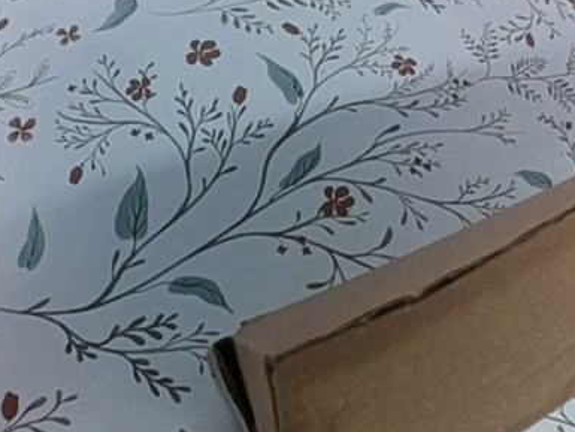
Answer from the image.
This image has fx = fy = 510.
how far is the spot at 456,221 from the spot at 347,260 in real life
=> The segment joining the spot at 347,260 and the spot at 456,221 has a length of 6.0 centimetres.
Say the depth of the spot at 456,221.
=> The distance between the lens and the spot at 456,221 is 23.5 centimetres.
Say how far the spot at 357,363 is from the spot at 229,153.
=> Measured point to point, the spot at 357,363 and the spot at 229,153 are 13.3 centimetres apart.
